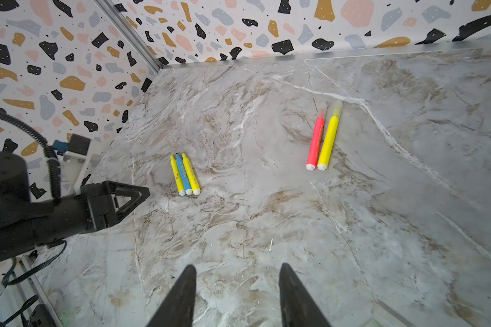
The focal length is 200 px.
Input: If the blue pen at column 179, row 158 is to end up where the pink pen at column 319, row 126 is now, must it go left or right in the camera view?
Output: right
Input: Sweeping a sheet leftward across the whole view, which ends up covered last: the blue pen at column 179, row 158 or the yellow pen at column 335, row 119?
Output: the blue pen
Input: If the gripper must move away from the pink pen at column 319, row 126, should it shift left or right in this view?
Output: left
